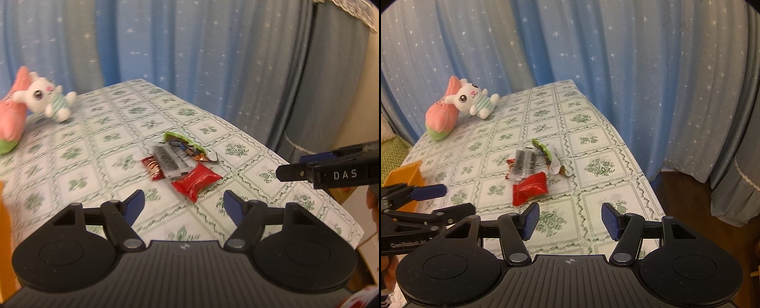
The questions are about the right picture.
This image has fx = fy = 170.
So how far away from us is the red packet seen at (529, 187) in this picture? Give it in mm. It's roughly 278 mm from the lens.
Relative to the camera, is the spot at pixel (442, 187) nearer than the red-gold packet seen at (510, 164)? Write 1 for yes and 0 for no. 1
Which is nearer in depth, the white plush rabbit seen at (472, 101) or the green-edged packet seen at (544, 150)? the green-edged packet
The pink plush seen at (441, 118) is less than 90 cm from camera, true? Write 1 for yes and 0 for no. 1
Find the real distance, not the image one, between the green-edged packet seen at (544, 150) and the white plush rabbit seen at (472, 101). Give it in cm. It's about 39.8 cm.
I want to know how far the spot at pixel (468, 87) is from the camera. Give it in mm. Estimated at 518 mm.
